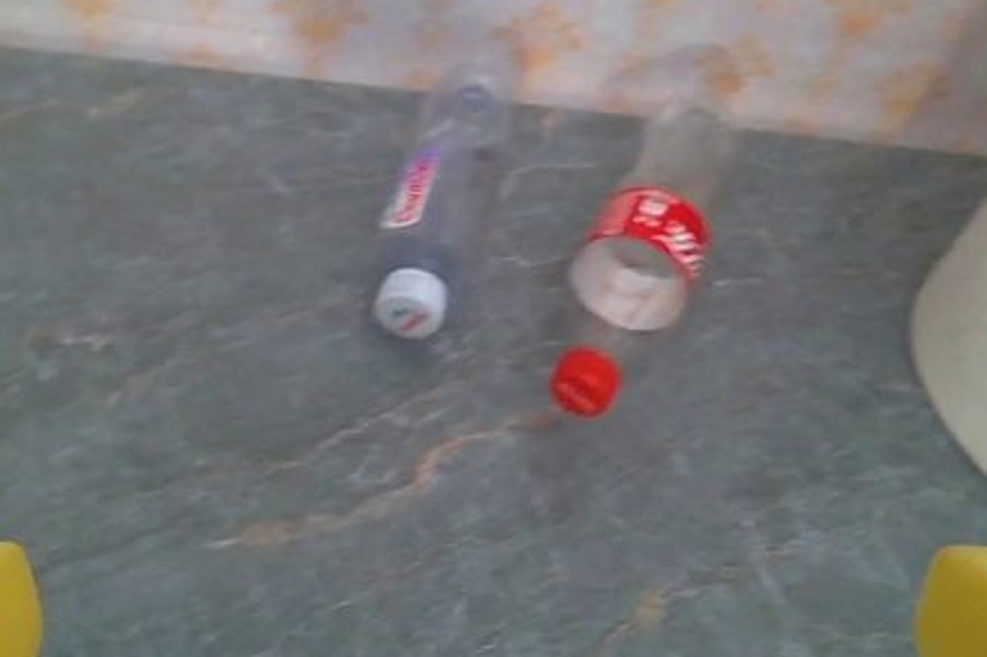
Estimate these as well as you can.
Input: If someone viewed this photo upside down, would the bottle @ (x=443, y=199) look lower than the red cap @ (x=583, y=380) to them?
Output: Yes.
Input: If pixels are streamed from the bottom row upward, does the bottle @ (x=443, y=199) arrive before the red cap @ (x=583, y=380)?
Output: No.
